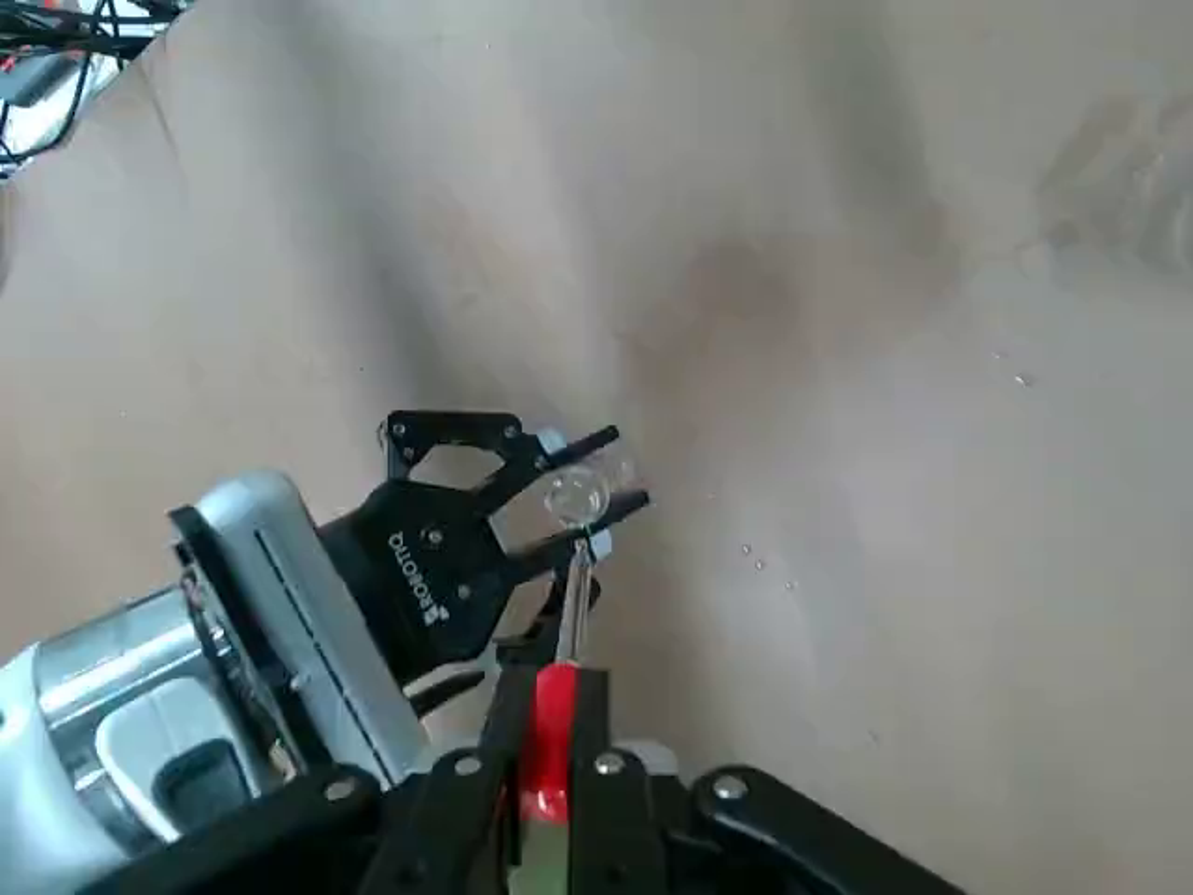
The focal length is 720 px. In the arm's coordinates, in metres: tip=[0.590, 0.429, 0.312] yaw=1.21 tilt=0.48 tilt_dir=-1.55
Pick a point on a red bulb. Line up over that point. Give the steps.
Red bulb: pixel (550, 741)
Spot straight below the gripper: (815, 407)
Error right in the image ≈ 0.011 m (measured parallel to the ground, though from here the point appears left of the landing spot)
Error up in the image ≈ 0.010 m (measured parallel to the ground, though from here the point appears below the landing spot)
Image right, in the arm's axes = (cos(yaw), sin(yaw)) = (cos(1.21), sin(1.21)) = (0.353, 0.936)
Image up, in the arm's axes = (-sin(yaw), cos(yaw)) = (-0.936, 0.353)
Move = error right × image right + error up × image up = 0.011 × (0.353, 0.936) + 0.010 × (-0.936, 0.353) = (-0.005, 0.014) m
Goal = tip + move = (0.590, 0.429) + (-0.005, 0.014) = (0.585, 0.443) m
Length of the move = √((-0.005)² + 0.014²) = 0.015 m
Already lined up (within 0.02 m)? 0.015 < 0.02, so yes
